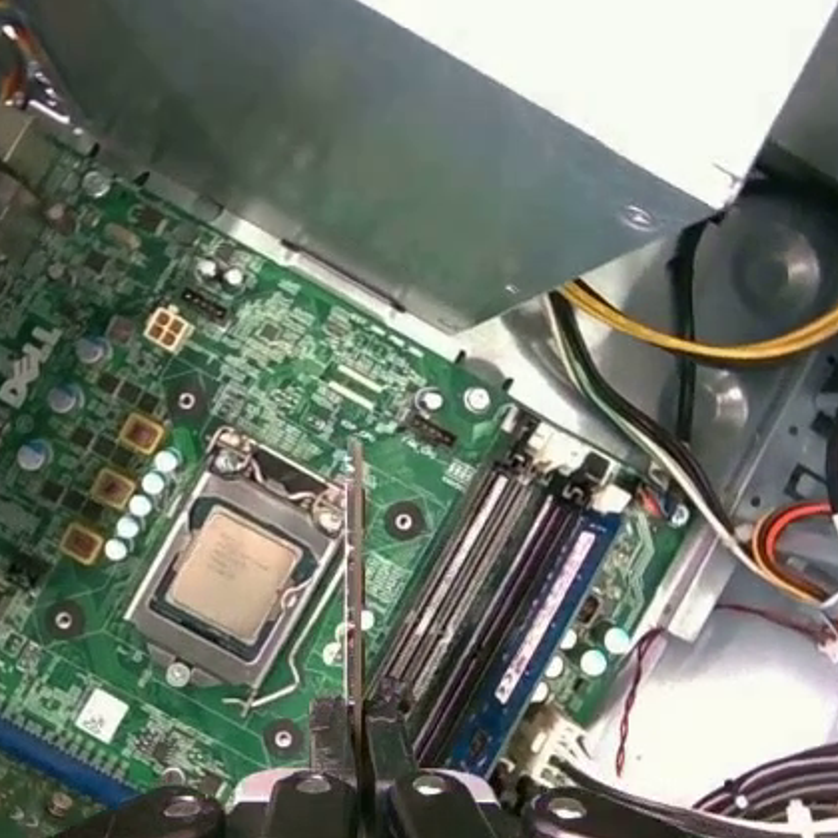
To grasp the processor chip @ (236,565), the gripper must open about 3.1 centimeters.
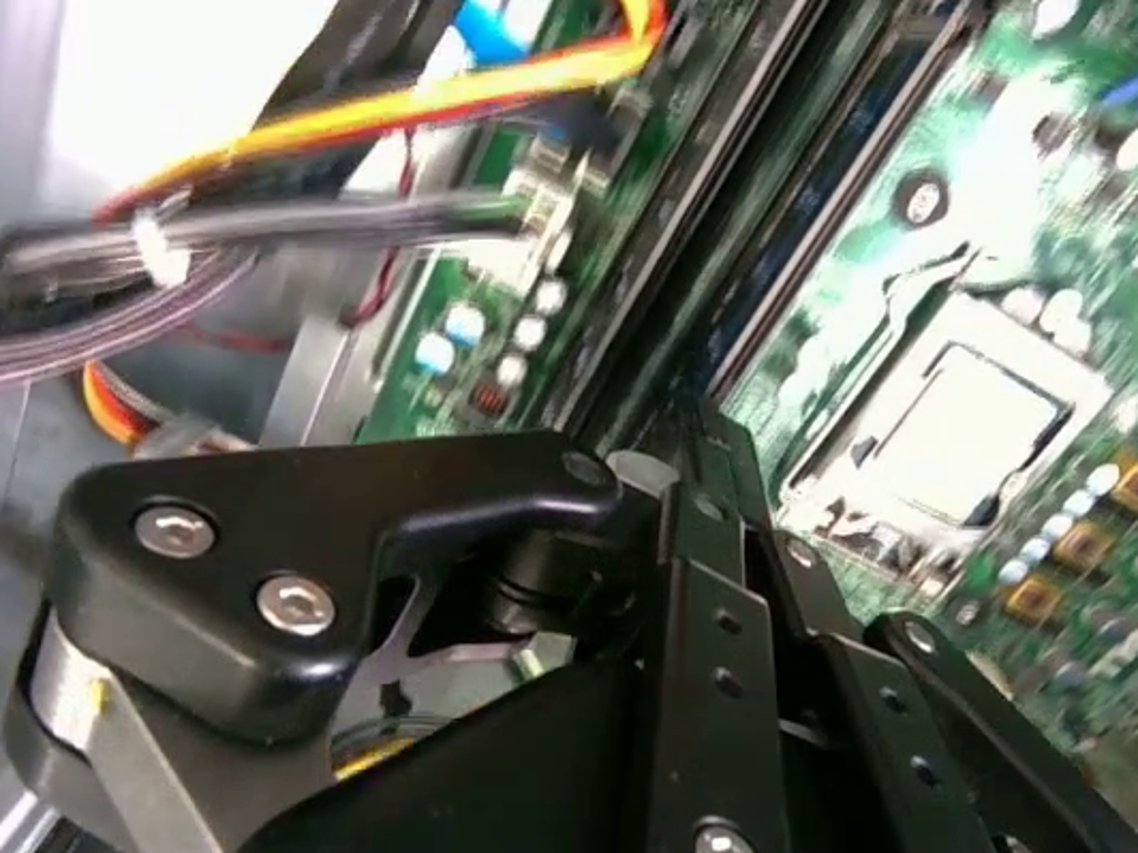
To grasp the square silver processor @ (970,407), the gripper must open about 6.4 centimeters.
